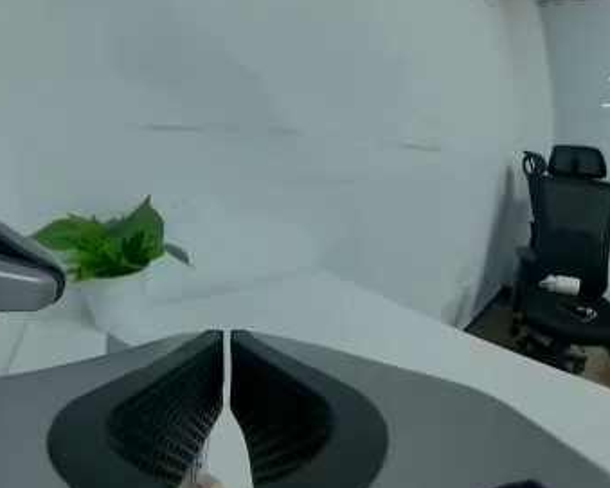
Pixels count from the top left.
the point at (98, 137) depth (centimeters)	31.5
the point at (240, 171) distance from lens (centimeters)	48.9
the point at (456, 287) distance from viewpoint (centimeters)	136.1
